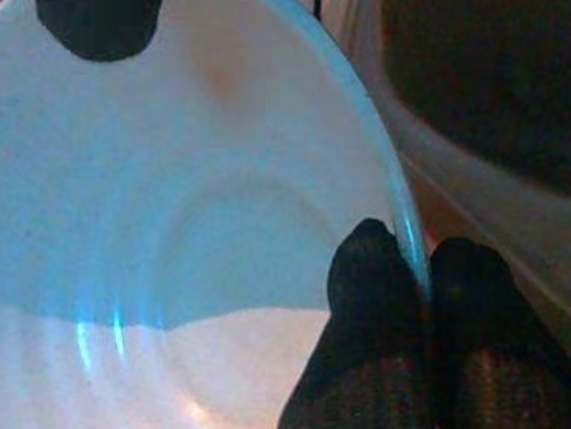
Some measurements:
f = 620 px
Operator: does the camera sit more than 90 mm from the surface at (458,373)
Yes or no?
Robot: no
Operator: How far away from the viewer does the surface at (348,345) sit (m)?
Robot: roughly 0.07 m
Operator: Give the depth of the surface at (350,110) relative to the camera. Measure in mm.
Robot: roughly 94 mm
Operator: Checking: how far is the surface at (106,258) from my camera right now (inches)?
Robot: roughly 7 in
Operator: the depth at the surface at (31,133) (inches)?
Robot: roughly 7 in
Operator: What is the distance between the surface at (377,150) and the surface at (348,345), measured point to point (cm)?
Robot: roughly 3 cm
